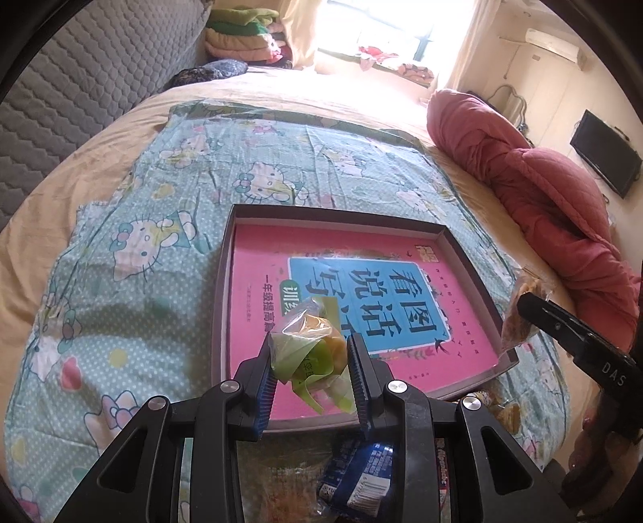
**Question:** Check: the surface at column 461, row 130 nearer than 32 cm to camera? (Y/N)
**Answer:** N

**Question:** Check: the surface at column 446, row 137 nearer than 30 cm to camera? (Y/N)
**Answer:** N

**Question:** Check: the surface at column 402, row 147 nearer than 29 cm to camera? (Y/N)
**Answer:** N

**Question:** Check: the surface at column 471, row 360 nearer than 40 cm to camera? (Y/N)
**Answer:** Y

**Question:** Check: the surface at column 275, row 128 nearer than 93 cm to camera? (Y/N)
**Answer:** Y

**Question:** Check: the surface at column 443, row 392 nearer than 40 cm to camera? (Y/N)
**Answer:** Y

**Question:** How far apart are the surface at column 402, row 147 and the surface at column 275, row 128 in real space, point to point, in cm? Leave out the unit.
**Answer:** 35.4

